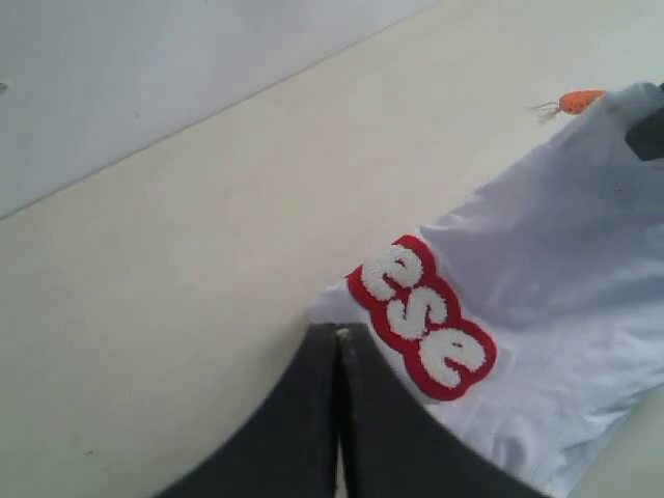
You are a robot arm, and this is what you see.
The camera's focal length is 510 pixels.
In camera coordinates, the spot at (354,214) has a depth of four hundred seventy-five millimetres.
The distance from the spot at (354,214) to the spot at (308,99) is one hundred fifty-three millimetres.
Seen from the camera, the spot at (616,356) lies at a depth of three hundred eighty-three millimetres.
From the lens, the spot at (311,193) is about four hundred eighty-seven millimetres away.
